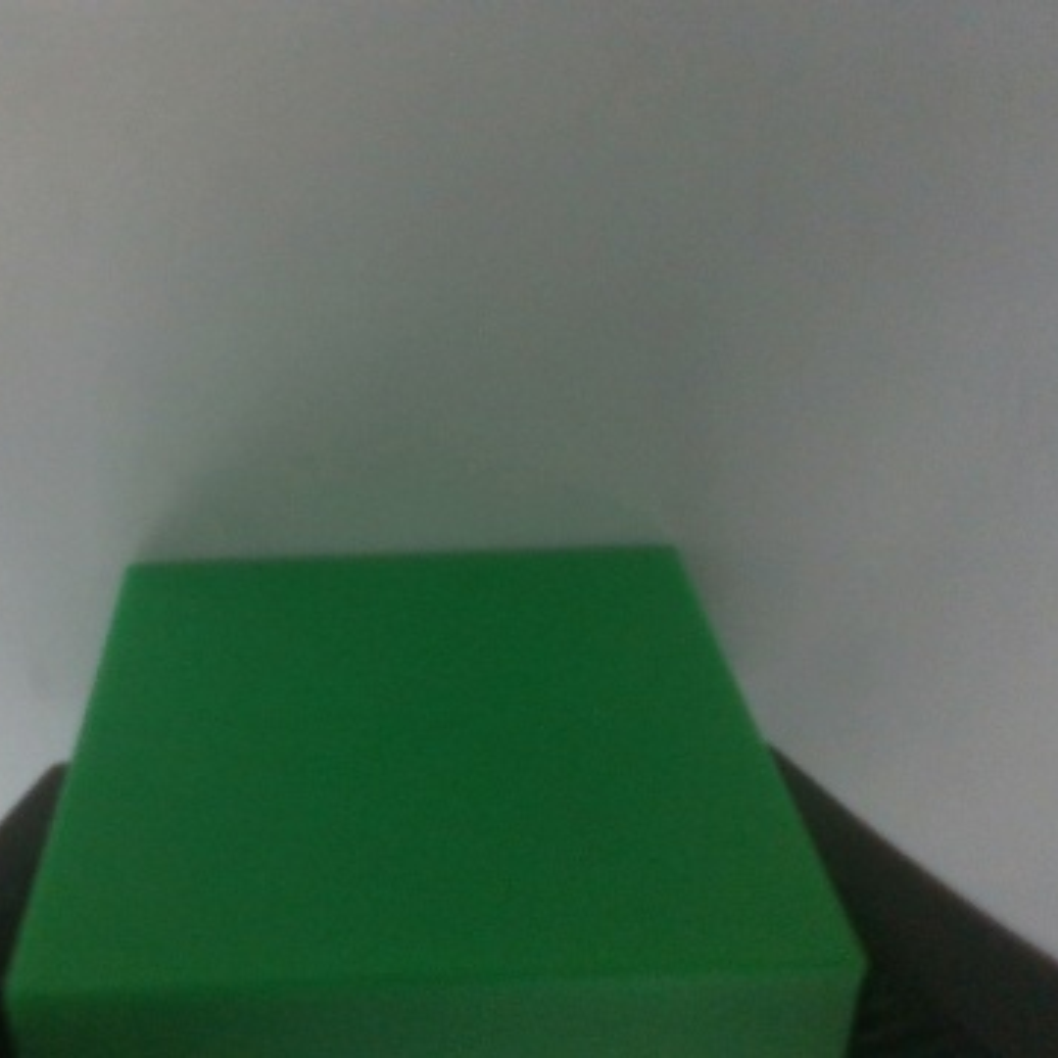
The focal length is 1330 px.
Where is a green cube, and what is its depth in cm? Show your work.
Position in the image: (427, 839)
Edges: (63, 802), (786, 802)
Apparent size = 786 - 63 = 723 px
Actual size ≈ 5.3 cm
Distance = focal length * actual size / apparent size = 1330 * 5.3 / 723 = 9.7 cm
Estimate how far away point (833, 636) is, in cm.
12.6
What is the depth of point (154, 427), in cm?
11.6
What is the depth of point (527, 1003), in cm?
8.6
